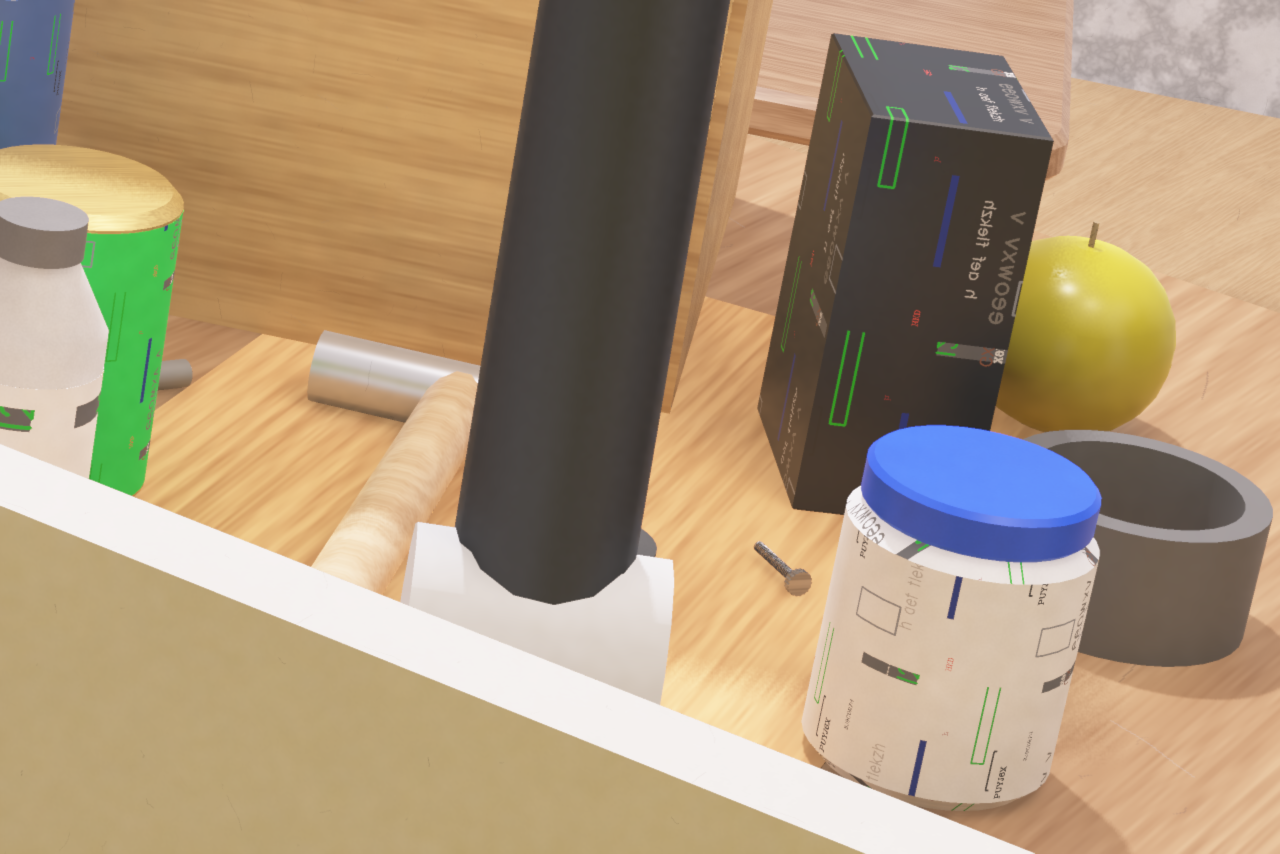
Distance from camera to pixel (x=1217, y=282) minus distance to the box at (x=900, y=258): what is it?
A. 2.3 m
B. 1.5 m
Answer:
A
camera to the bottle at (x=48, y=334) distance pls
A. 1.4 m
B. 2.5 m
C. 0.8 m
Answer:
A
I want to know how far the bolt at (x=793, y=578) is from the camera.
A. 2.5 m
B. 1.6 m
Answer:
B
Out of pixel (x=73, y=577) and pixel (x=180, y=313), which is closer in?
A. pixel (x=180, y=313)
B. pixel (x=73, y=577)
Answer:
B
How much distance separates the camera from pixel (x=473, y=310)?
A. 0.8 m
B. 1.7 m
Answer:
B
